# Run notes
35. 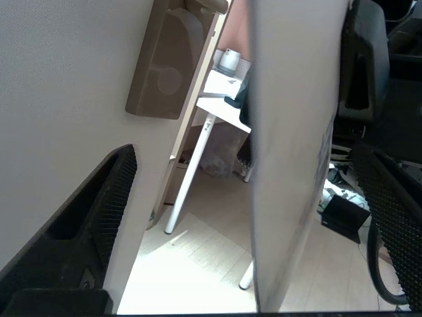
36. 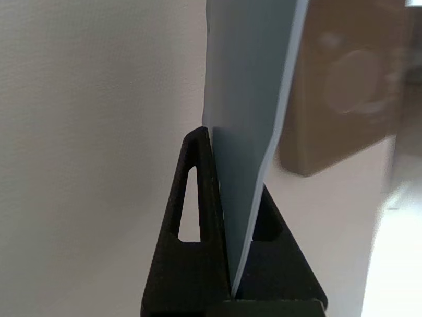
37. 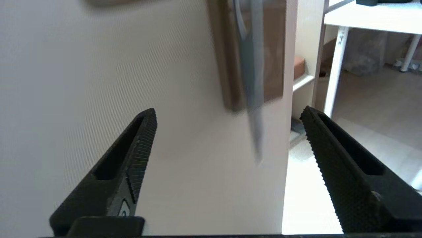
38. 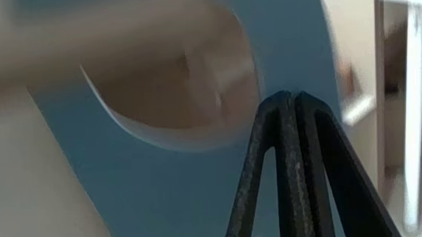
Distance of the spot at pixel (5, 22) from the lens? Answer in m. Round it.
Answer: About 0.17 m
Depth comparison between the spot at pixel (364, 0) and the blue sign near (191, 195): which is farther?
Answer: The spot at pixel (364, 0)
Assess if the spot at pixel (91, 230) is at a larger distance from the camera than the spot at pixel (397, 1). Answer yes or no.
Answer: No
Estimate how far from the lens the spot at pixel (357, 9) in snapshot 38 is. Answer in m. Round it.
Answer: About 0.95 m
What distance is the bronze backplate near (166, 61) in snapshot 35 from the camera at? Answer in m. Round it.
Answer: About 0.34 m
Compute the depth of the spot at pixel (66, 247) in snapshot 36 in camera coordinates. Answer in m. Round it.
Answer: About 0.17 m
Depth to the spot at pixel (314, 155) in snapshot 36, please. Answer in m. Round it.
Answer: About 0.20 m
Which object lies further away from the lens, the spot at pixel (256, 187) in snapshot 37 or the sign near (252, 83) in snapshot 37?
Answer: The spot at pixel (256, 187) in snapshot 37
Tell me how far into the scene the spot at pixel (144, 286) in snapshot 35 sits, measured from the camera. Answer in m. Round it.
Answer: About 1.16 m
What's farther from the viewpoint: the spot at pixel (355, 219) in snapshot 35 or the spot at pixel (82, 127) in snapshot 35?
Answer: The spot at pixel (355, 219) in snapshot 35
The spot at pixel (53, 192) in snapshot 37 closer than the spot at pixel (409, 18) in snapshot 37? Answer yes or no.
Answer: Yes
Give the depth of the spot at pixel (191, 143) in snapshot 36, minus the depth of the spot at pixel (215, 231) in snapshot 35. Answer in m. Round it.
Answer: -1.49 m
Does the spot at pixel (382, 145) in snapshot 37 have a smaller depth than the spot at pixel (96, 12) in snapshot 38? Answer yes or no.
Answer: No
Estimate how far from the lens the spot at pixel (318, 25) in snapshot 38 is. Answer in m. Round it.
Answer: About 0.14 m
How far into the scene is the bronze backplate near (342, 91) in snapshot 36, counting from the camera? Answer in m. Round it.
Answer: About 0.18 m
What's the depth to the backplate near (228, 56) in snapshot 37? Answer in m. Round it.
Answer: About 0.21 m
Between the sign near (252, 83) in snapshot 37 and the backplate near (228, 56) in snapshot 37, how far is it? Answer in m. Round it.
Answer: About 0.04 m
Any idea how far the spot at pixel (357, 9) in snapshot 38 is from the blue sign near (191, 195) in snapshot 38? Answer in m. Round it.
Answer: About 0.87 m
